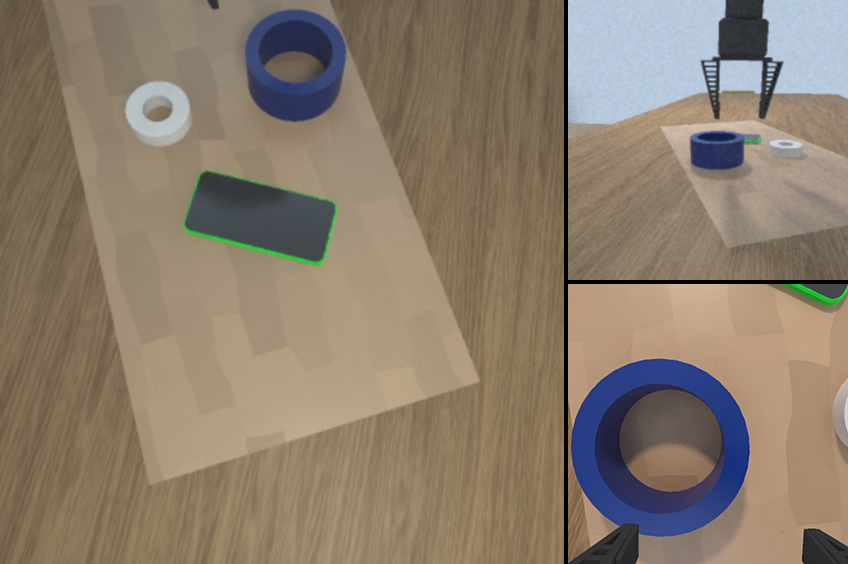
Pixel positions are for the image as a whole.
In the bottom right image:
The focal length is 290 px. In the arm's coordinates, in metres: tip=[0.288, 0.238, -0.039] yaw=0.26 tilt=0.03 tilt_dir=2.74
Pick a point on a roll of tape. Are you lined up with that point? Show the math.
Roll of tape: pixel (613, 472)
Where the gripper would land: (717, 511)
Gap right in the image ≈ -0.069 m
Gap up in the image ≈ 0.018 m
Image right, in the arm's axes = (cos(yaw), sin(yaw)) = (cos(0.26), sin(0.26)) = (0.966, 0.257)
Image up, in the arm's axes = (-sin(yaw), cos(yaw)) = (-0.257, 0.966)
Move = gap right × image right + gap up × image up = -0.069 × (0.966, 0.257) + 0.018 × (-0.257, 0.966) = (-0.071, 0.000) m
New position = tip + move = (0.288, 0.238) + (-0.071, 0.000) = (0.217, 0.238) m
Distance to move = √((-0.071)² + 0.000²) = 0.071 m
Lined up (within 0.02 m)? 0.071 ≥ 0.02, so no
